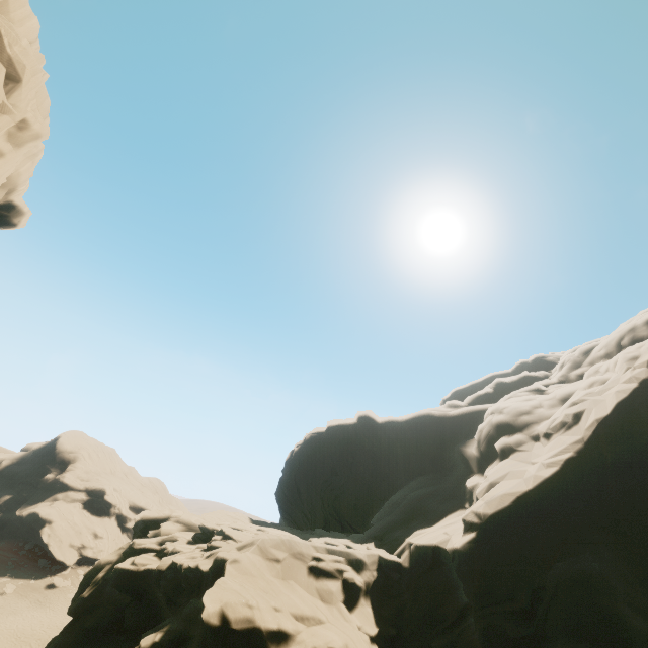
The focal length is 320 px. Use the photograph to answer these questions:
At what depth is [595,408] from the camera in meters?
18.1

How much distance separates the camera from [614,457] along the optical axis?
16.0 meters

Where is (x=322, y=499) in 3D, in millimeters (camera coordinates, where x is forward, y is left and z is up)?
(33938, 159, -18400)

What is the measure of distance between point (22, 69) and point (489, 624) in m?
37.3

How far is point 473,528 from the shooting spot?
51.1 feet

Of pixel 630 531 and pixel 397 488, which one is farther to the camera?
pixel 397 488

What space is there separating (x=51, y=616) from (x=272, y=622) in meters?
54.7

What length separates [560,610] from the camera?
444 inches

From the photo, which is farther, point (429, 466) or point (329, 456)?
point (329, 456)

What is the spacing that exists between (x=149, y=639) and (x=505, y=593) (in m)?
13.2

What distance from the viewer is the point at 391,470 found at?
33344 millimetres

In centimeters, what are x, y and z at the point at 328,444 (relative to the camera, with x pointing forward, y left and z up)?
(3772, -53, -1409)

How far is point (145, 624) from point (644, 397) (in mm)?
28580

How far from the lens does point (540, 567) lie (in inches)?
519

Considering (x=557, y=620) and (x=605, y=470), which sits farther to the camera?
(x=605, y=470)

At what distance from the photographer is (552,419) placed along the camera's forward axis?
20531mm

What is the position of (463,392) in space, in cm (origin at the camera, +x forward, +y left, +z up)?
(4944, -2124, -1043)

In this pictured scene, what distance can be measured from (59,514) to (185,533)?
185 feet

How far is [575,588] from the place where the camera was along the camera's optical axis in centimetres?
1167

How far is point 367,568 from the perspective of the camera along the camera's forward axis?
54.9 ft

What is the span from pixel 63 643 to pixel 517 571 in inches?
890

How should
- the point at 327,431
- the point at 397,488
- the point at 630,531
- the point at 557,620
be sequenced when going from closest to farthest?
the point at 557,620, the point at 630,531, the point at 397,488, the point at 327,431

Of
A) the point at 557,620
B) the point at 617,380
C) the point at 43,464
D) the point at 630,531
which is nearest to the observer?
the point at 557,620
